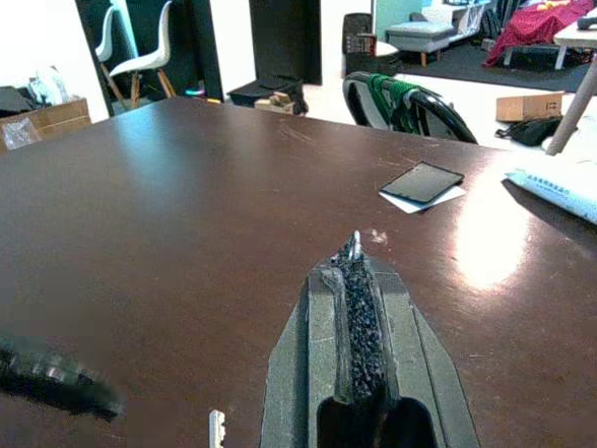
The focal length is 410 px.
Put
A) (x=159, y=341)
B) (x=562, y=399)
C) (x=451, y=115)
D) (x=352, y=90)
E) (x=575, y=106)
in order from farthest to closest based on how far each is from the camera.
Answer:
(x=575, y=106)
(x=352, y=90)
(x=451, y=115)
(x=159, y=341)
(x=562, y=399)

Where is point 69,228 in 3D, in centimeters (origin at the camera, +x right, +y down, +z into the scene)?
(-22.8, 0.4, 41.0)

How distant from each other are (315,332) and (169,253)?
0.309 meters

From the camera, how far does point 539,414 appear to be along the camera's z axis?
218mm

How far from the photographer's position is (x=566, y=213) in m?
0.386

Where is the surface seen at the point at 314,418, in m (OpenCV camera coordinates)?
(0.002, 0.030, 0.064)

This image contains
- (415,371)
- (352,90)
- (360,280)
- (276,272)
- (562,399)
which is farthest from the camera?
(352,90)

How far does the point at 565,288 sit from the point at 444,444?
0.298 m

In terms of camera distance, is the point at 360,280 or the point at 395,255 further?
the point at 395,255

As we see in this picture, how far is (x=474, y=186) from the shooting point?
442mm

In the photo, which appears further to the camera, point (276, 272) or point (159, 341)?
point (276, 272)

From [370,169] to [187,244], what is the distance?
0.235 metres

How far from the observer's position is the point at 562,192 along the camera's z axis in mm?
387

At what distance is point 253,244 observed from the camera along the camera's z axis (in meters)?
0.369

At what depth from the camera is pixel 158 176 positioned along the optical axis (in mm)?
503

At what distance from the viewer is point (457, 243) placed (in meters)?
0.354

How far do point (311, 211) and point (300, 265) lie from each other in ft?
0.287

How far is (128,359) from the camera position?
0.873 ft

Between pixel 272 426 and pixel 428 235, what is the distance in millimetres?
328

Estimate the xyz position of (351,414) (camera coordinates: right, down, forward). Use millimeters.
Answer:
(9, 32, 70)

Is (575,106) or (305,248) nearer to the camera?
(305,248)

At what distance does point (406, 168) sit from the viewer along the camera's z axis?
1.589 feet

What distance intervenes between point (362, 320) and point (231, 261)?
0.277m
